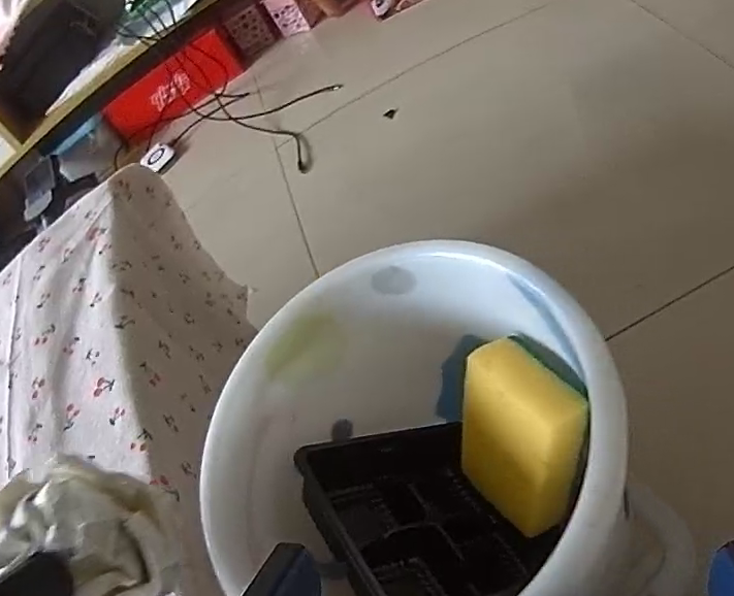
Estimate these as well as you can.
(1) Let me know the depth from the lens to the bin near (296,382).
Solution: ~31.7 centimetres
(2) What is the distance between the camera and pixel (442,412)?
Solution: ~39.0 centimetres
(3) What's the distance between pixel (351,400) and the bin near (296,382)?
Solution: ~4.2 centimetres
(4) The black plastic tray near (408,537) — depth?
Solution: ~29.2 centimetres
